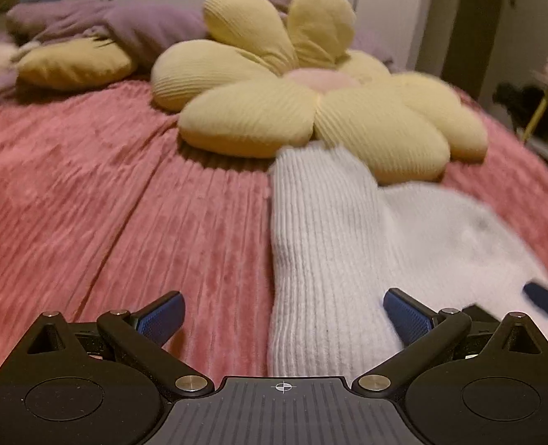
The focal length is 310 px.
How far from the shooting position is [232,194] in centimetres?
27.2

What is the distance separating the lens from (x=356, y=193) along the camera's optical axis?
21.4 cm

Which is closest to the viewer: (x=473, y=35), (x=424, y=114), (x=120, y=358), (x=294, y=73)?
(x=120, y=358)

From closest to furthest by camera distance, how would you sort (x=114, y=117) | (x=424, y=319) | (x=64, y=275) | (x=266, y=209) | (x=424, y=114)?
1. (x=424, y=319)
2. (x=64, y=275)
3. (x=266, y=209)
4. (x=424, y=114)
5. (x=114, y=117)

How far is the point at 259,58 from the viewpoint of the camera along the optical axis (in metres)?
0.449

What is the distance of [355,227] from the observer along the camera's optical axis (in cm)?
19.0

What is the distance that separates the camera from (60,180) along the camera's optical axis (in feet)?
0.901

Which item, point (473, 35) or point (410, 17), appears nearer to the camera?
point (410, 17)

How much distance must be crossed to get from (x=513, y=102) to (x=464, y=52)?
1541mm

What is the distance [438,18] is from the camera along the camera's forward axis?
8.810ft

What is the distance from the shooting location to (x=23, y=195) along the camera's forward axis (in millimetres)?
249

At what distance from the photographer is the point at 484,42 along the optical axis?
2168mm

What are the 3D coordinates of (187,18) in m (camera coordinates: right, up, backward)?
(-0.172, 0.395, -0.494)

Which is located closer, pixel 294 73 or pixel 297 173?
pixel 297 173

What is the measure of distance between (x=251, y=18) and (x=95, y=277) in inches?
18.02

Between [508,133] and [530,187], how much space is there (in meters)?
0.335

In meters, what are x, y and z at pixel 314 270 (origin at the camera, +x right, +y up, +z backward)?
(0.021, -0.025, -0.162)

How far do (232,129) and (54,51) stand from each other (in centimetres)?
50.8

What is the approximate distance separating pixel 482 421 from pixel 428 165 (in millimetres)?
296

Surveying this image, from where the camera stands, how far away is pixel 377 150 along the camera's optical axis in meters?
0.292

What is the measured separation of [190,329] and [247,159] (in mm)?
202

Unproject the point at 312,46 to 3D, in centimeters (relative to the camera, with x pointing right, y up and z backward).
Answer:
(6.9, 31.8, -49.5)

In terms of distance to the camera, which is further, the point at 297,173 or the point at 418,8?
the point at 418,8
